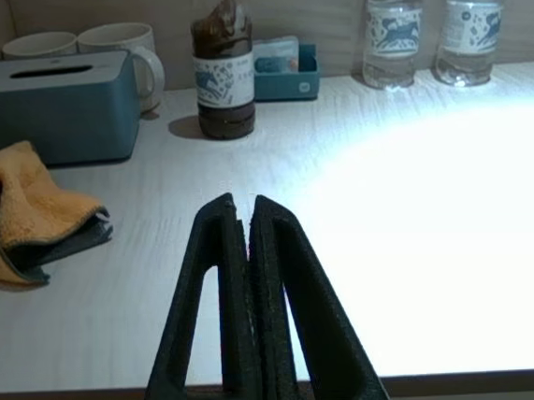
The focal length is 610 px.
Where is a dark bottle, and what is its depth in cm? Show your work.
Position in the image: (222, 27)
Edges: (192, 23), (250, 18)
Span in the image = √((250 - 192)² + (23 - 18)²) = 58 px
True span ≈ 5.8 cm
Depth = focal length × true span / span in the image = 610 × 5.8 / 58 = 61.0 cm
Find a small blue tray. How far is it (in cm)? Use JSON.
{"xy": [276, 85], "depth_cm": 73.1}
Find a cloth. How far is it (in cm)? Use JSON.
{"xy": [14, 223], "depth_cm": 47.9}
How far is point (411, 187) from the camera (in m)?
0.549
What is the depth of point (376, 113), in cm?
69.1
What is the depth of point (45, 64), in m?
0.668
